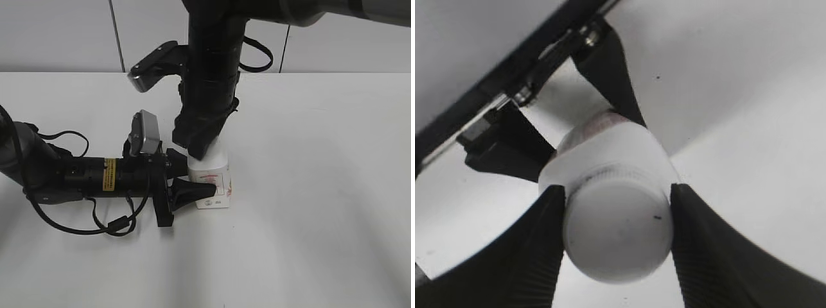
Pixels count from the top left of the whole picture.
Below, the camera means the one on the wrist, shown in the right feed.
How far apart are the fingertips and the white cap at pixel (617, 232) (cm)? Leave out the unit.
1.3
